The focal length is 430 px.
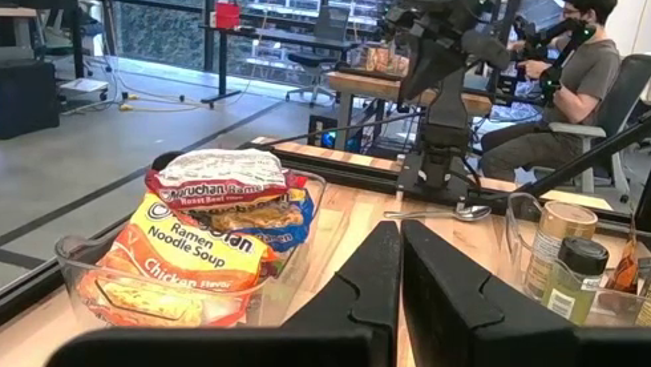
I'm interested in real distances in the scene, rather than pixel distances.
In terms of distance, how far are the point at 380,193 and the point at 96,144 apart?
9.670 feet

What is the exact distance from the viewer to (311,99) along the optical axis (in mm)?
4515

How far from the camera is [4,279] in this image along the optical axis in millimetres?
1751

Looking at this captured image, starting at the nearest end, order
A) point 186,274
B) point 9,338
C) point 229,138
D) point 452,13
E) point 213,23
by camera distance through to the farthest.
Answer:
1. point 186,274
2. point 9,338
3. point 452,13
4. point 229,138
5. point 213,23

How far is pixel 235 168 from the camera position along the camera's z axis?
0.42 m

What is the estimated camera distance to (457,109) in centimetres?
69.0

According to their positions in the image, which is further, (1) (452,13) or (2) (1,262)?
(2) (1,262)

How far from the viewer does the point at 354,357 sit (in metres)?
0.04

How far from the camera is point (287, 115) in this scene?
14.065 feet

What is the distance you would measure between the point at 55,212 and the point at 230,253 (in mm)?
2271

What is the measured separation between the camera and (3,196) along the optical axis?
92.90 inches

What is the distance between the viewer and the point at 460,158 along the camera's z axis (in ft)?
2.44

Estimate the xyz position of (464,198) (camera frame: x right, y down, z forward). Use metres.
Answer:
(0.240, 0.026, 0.727)

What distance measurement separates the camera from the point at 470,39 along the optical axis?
1.447 feet

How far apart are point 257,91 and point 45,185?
100.92 inches

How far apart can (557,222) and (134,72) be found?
5147 millimetres

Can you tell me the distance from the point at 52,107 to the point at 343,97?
2.50 m

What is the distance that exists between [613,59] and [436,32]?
1623 millimetres

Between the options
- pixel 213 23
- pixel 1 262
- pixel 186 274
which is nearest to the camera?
pixel 186 274

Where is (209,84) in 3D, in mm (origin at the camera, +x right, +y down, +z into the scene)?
(-1257, -1083, 4769)

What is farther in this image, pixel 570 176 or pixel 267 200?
pixel 570 176

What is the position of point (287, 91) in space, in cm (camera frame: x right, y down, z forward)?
(-39.2, -97.7, 456.0)

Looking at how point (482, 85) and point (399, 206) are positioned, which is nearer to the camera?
point (399, 206)
